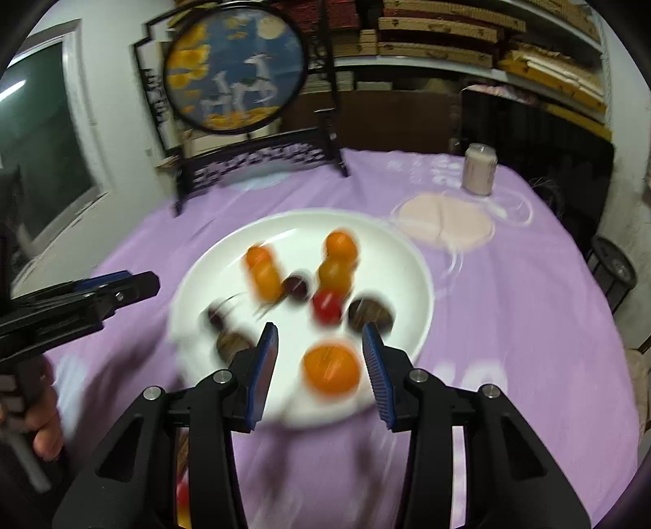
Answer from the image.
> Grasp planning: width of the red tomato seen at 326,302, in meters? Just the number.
0.025
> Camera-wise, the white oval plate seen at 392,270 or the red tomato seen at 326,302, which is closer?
red tomato
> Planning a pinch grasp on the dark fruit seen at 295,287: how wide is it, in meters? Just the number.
0.025
